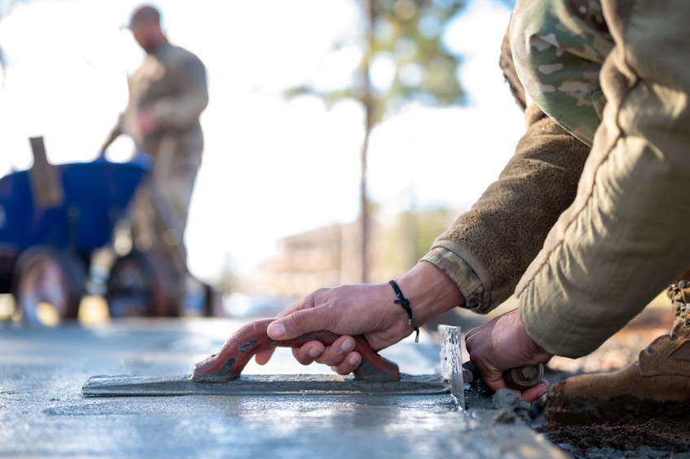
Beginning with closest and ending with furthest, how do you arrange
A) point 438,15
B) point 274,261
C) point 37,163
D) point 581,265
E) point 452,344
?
point 581,265 < point 452,344 < point 37,163 < point 438,15 < point 274,261

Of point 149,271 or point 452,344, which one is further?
point 149,271

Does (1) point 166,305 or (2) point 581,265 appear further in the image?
(1) point 166,305

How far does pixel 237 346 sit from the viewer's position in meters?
1.36

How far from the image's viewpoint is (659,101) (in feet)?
3.20

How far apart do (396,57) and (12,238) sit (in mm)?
8337

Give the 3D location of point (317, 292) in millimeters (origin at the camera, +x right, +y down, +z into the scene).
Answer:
(-53, 123, 1390)

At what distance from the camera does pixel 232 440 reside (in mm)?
893

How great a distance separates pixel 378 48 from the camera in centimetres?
1180

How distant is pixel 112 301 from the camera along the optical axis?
5.62m

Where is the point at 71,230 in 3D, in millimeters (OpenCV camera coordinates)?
(-2082, 6, 5414)

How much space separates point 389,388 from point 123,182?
4.66 metres

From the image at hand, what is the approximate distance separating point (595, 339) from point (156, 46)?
5.51m

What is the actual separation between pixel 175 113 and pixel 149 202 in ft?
2.49

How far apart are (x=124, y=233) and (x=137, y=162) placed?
702mm

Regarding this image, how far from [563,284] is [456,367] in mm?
262

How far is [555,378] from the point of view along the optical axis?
239 centimetres

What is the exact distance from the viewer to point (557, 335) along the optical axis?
112cm

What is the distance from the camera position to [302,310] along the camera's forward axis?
52.2 inches

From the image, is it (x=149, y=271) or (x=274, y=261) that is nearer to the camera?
(x=149, y=271)

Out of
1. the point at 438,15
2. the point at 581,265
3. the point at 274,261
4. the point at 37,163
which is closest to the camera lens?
the point at 581,265

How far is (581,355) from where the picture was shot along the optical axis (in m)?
1.14

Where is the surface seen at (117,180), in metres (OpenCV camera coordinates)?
(-1.78, -0.38, 5.55)
